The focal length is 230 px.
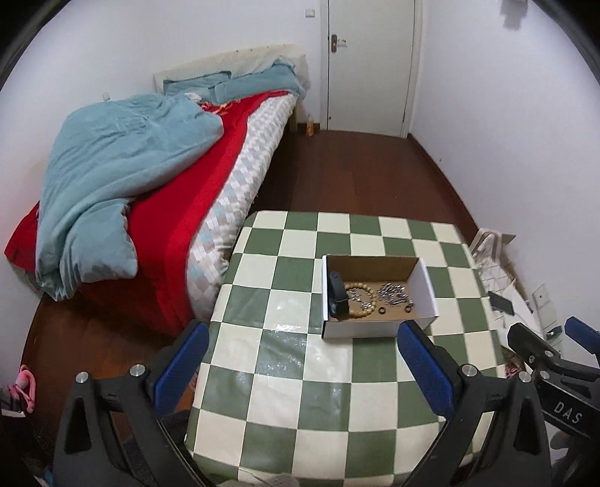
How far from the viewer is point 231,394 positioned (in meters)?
0.29

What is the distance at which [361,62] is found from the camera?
4.894 ft

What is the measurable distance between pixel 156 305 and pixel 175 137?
545 millimetres

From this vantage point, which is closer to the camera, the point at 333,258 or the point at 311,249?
the point at 333,258

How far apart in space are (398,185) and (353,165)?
37.5 centimetres

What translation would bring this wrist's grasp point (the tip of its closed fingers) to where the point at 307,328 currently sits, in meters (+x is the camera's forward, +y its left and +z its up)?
(0.235, -0.010, -0.088)

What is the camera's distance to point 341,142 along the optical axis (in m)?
1.89

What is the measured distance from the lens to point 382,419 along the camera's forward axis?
261 mm

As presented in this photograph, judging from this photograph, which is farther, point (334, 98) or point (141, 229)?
point (334, 98)

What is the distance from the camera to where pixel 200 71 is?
4.974 feet

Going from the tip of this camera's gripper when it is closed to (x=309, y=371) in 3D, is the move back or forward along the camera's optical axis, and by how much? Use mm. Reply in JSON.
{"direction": "forward", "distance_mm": 188}

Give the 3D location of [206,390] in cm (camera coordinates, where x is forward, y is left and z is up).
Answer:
(29.1, 14.9, -21.4)

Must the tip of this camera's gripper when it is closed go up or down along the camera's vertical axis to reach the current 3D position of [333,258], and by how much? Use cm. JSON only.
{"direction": "up", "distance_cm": 2.8}

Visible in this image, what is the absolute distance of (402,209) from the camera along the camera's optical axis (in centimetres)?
125.8

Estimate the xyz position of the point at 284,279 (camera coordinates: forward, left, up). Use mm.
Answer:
(432, 33, -48)

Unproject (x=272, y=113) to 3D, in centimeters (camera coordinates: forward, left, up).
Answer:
(109.8, 16.3, 77.8)

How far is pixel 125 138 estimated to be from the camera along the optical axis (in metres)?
0.57

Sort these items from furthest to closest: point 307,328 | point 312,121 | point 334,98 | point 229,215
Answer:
point 312,121 > point 334,98 > point 229,215 > point 307,328

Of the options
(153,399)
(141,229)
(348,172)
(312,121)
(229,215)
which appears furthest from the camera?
(312,121)

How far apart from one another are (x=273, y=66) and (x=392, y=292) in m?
2.07

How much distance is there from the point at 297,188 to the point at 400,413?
1305 mm

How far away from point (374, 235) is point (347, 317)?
216 millimetres

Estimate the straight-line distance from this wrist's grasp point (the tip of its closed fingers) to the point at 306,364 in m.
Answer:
0.24

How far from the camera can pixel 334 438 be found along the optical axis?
9.72 inches

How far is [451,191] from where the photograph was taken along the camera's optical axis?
4.339 feet

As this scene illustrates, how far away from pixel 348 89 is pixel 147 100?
1713 millimetres

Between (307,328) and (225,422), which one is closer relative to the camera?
(225,422)
